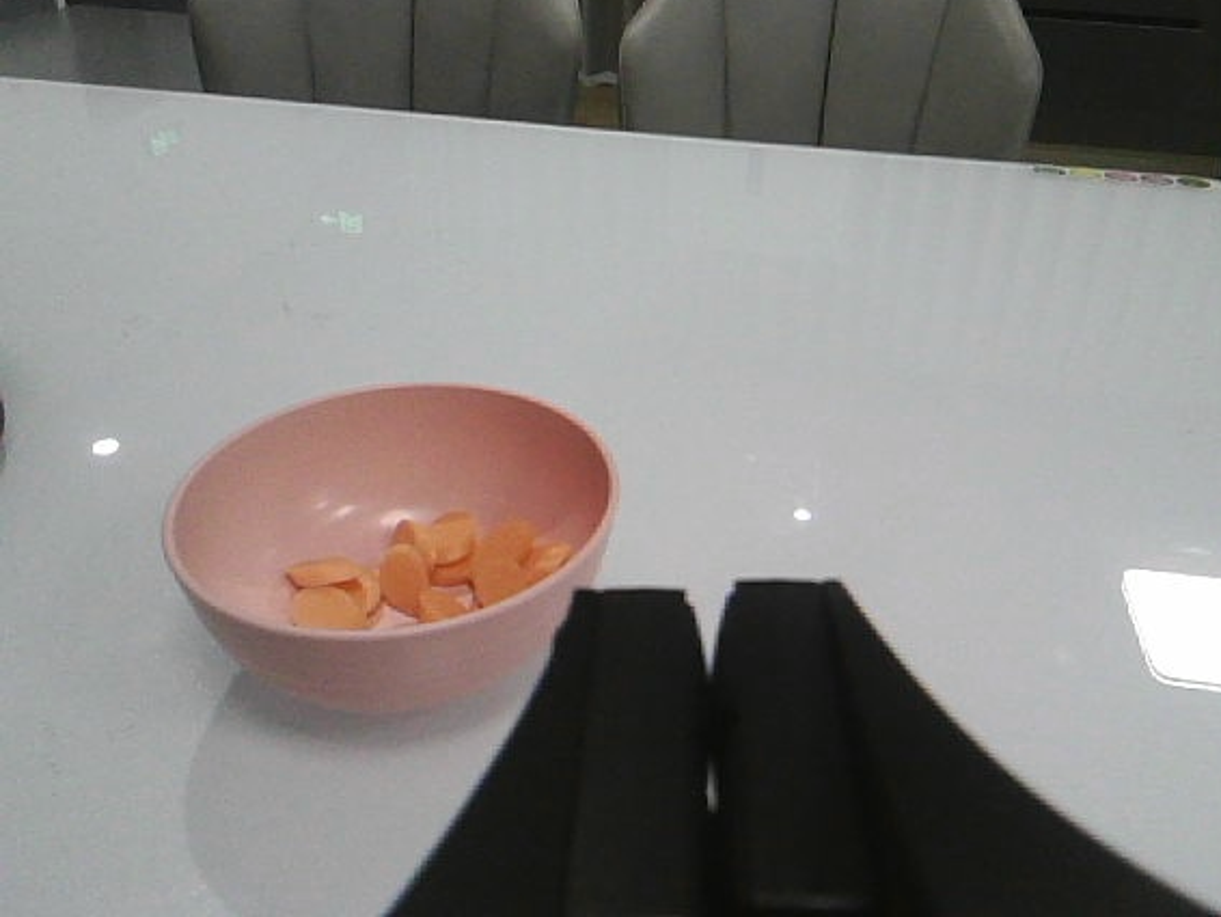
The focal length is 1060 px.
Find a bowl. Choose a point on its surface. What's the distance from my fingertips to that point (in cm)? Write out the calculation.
Where the fingertips would meet: at (711, 666), depth ≈ 11.7 cm
Bowl: at (318, 480), depth ≈ 37.5 cm
Ahead = object depth − fingertip depth = 37.5 − 11.7 = 25.8 cm
Right of the fingertips ≈ -13.2 cm
Down from the fingertips ≈ 0.5 cm
Straight-line distance = √(ahead² + right² + down²) = √(25.8² + (-13.2)² + 0.5²) = 29.0 cm
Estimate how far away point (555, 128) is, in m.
0.90
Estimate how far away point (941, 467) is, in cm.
46.6
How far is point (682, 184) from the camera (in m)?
0.79
